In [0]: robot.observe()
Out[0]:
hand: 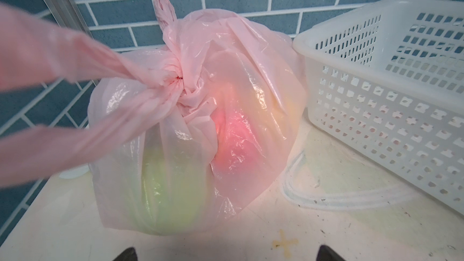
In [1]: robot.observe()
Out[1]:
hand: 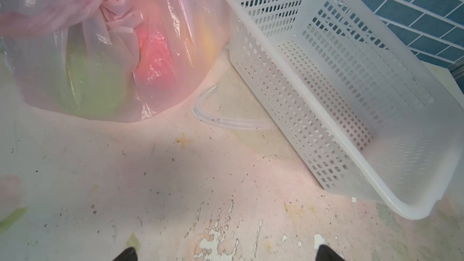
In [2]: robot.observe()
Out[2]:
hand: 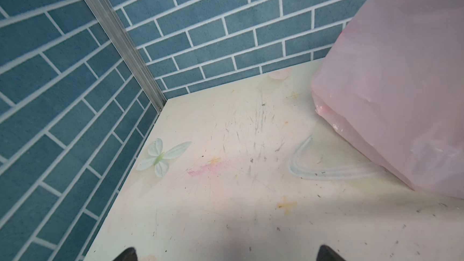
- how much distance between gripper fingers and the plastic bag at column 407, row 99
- 19.0cm.
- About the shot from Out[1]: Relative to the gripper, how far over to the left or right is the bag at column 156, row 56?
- Left by 8.1cm.
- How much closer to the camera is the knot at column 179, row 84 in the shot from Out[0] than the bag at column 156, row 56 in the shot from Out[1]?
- 6.8cm.
